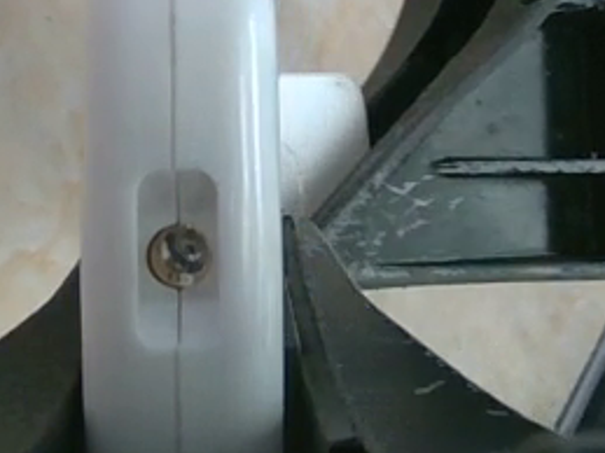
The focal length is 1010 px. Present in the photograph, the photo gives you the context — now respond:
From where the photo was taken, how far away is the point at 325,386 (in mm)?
90

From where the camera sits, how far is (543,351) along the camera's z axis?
59.6 cm

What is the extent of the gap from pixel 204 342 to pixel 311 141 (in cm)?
12.4

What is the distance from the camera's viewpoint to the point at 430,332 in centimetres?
51.7

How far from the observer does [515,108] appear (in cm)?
22.2

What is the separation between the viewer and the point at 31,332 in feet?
0.34

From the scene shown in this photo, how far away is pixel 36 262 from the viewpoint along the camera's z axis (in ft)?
1.15

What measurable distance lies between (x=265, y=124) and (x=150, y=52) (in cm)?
1.2

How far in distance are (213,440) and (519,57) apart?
6.14 inches

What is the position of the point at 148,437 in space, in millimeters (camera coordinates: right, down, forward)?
(-13, 18, 86)

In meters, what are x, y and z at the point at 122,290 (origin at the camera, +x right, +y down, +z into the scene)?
(-0.015, 0.005, 0.084)

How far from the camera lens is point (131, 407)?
86mm

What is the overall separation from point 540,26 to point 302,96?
60 millimetres

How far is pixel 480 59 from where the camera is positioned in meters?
0.21

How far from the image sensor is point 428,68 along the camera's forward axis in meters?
0.25

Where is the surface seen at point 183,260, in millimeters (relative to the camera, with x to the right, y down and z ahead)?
(-10, 3, 85)
